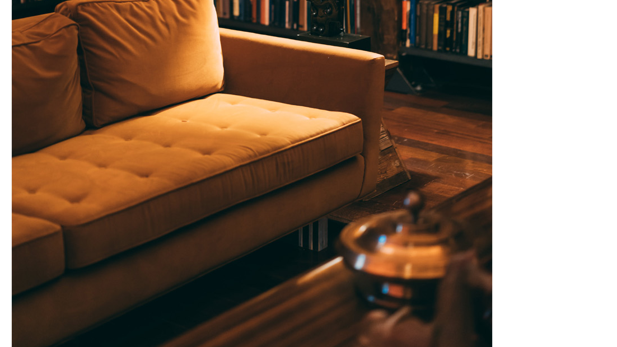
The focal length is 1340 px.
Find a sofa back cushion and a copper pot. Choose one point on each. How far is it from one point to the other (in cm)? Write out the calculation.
Sofa back cushion: at (146, 51), depth ≈ 402.4 cm
Copper pot: at (401, 254), depth ≈ 235.2 cm
Gap across the image ≈ 64.1 cm
Depth gap = 402.4 - 235.2 = 167.2 cm
Total distance = √(gap across the image² + depth gap²) = √(64.1² + 167.2²) = 179.1 cm
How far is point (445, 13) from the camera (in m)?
5.68
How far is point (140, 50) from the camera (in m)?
4.01
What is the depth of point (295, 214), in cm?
384.9
